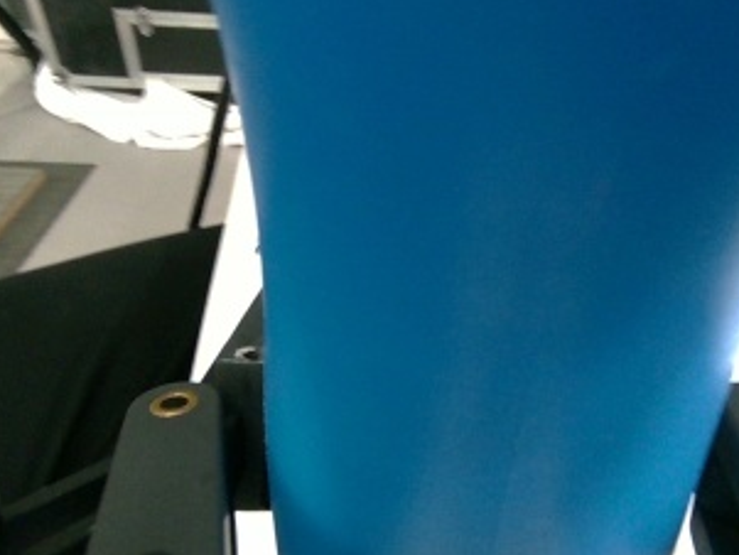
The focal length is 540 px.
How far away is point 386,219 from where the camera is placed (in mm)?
47

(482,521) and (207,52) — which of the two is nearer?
(482,521)

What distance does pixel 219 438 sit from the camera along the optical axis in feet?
0.235

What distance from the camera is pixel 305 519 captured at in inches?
2.86

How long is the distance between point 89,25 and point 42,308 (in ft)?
6.207

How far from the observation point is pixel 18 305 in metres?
0.388

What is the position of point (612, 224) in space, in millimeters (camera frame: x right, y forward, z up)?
(20, 44, 4)

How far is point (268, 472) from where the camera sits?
0.259 feet

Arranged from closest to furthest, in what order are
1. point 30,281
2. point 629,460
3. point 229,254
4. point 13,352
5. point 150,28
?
1. point 629,460
2. point 229,254
3. point 13,352
4. point 30,281
5. point 150,28

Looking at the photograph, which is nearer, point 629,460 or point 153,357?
point 629,460

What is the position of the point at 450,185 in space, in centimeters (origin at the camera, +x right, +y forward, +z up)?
(0.7, 4.4, 0.8)

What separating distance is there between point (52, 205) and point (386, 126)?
174.9 cm

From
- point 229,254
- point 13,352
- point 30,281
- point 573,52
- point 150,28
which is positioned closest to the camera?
point 573,52

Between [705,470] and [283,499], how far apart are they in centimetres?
6.0

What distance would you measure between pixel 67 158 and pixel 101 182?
0.223 m

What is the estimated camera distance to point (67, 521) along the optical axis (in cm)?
7.0

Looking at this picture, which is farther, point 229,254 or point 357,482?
point 229,254

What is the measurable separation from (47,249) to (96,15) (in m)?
0.961

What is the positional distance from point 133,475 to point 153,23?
213.4 centimetres

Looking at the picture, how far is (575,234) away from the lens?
0.147 feet

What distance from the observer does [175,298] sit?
40.9 centimetres

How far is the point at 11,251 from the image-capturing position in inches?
53.77

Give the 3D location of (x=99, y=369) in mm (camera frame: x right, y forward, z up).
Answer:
(-182, 366, -62)
